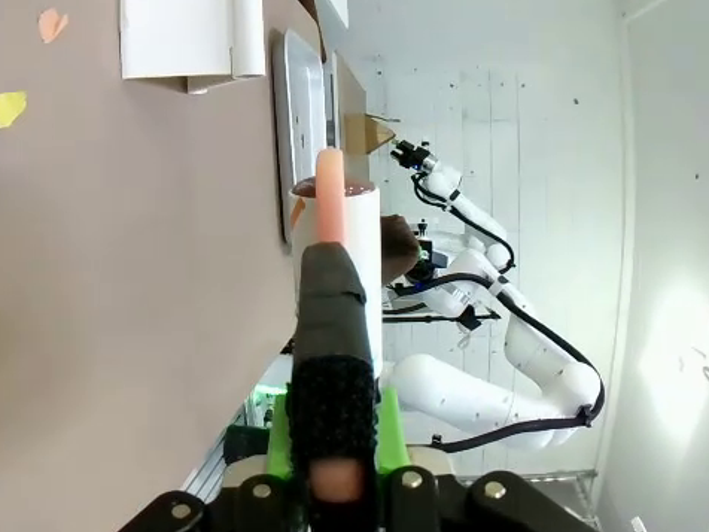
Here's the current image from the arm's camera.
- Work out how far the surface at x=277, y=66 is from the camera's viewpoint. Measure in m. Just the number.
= 0.77
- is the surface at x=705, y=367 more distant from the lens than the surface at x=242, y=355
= yes
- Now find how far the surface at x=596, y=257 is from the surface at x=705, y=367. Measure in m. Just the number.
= 1.48
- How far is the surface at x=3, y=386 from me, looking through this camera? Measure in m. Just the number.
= 0.24
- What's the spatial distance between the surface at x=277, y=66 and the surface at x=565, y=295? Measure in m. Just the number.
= 3.74
